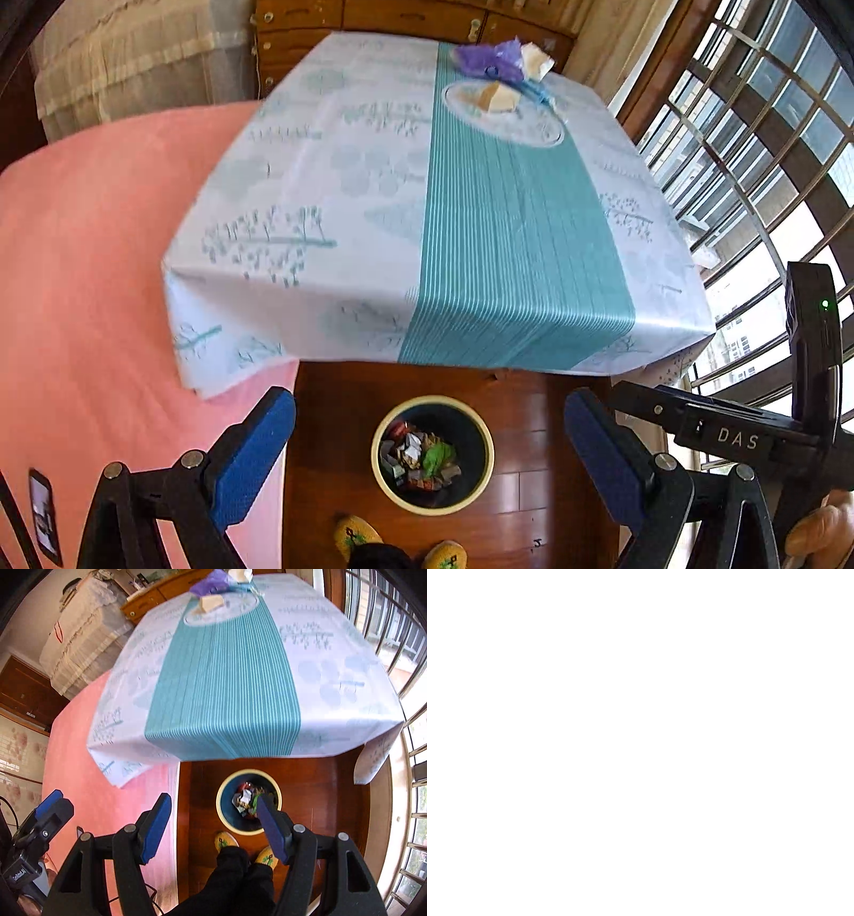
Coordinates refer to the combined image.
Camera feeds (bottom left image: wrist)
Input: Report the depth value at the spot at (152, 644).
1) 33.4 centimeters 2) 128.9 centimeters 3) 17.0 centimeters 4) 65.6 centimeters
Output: 1)
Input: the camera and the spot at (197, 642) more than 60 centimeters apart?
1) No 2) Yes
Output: 1)
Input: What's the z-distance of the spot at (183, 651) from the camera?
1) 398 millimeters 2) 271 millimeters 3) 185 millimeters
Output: 2)
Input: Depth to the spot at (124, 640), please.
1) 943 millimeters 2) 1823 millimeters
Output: 1)
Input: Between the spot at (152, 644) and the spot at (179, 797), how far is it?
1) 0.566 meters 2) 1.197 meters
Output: 1)
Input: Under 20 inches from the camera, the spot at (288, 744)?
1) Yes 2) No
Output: 1)
